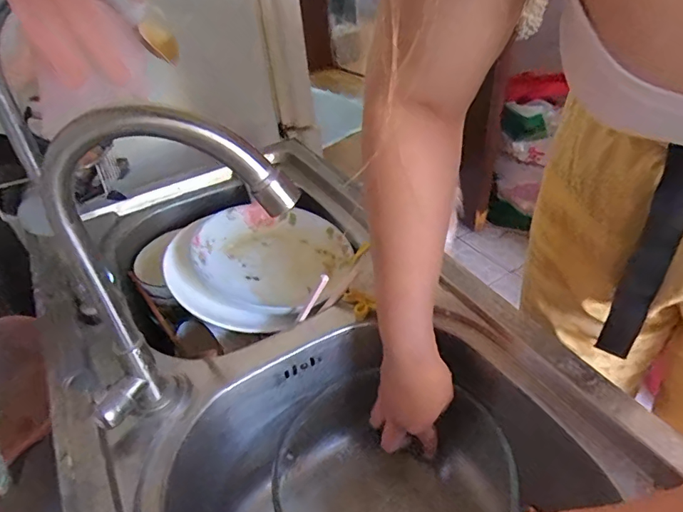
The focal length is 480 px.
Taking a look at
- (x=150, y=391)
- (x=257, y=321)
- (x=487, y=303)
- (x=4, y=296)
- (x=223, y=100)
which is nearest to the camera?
(x=150, y=391)

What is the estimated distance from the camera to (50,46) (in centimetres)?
39.4

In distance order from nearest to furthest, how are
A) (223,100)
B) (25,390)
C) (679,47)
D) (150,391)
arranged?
(679,47) → (150,391) → (25,390) → (223,100)

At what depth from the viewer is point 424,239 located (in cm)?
40.4

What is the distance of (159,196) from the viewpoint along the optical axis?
2.281 ft

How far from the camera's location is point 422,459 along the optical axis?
532 mm

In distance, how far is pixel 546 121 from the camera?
4.762 feet

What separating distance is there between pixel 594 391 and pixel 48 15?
531 millimetres

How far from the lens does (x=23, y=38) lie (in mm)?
376

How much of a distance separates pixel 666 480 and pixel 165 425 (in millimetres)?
387

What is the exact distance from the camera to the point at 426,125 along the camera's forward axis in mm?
376

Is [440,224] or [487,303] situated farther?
[487,303]

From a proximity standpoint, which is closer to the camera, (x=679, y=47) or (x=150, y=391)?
(x=679, y=47)

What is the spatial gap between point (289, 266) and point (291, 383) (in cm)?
17.1

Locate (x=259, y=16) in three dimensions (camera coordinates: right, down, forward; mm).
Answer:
(-143, -414, 829)

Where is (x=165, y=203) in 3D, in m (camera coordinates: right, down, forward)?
(-0.257, -0.077, 0.699)

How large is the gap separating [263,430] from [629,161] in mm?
425

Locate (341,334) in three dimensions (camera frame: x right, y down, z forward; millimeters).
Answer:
(0, 80, 489)

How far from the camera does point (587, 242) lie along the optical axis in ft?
1.520

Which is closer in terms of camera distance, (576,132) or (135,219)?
(576,132)

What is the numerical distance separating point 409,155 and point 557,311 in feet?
0.912

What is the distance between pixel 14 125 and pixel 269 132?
54.7 centimetres

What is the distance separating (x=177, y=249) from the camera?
57.1 cm
